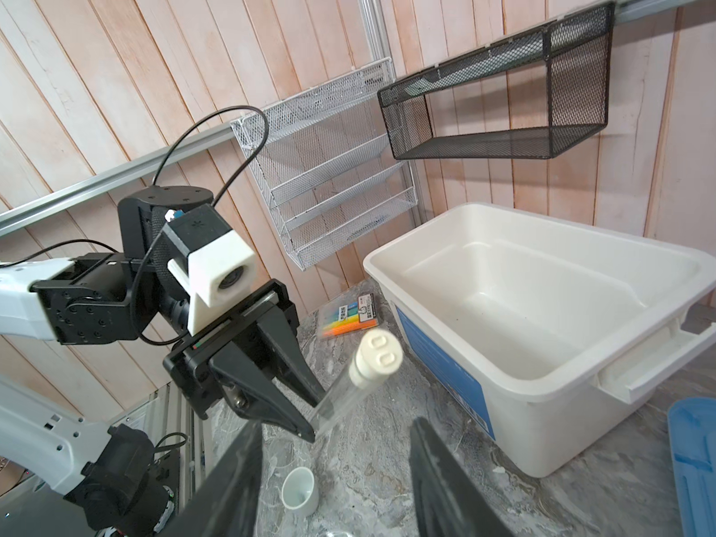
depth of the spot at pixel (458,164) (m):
0.711
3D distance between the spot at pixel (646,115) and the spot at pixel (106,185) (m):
0.850
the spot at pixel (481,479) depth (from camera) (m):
0.071
